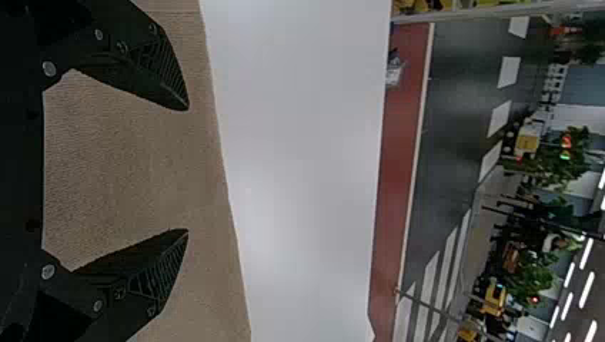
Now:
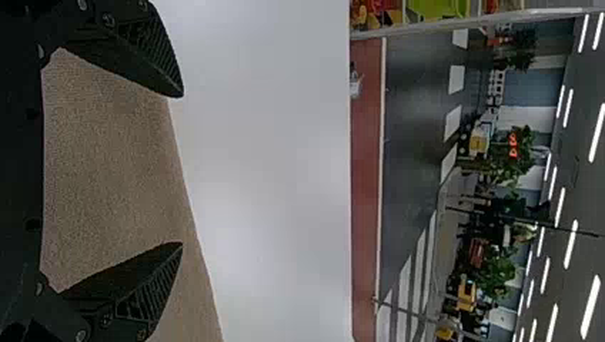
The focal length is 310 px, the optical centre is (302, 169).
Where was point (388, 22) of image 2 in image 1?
[438, 6]
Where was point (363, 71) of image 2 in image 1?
[405, 58]
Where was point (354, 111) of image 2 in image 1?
[390, 100]
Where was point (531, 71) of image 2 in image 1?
[599, 67]
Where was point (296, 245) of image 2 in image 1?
[317, 222]
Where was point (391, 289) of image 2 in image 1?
[415, 282]
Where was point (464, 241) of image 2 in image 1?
[498, 244]
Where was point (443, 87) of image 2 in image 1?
[492, 80]
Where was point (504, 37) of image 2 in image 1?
[571, 27]
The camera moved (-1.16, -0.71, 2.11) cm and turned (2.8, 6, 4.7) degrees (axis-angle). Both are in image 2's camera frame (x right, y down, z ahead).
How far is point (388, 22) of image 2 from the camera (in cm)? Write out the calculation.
Match in image 1: (438, 6)
Lens distortion: small
Corrected for the turn = (438, 6) rotated by (-2.8, -6, -4.7) degrees = (386, 22)
Parallax in x = 386 - 388 = -2 px, too small to triangulate
Depth by eye ≈ 200.6 cm
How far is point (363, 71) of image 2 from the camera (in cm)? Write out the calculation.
Match in image 1: (405, 58)
Lens distortion: small
Corrected for the turn = (405, 58) rotated by (-2.8, -6, -4.7) degrees = (360, 71)
Parallax in x = 360 - 363 = -3 px, too small to triangulate
Depth by eye ≈ 258.5 cm
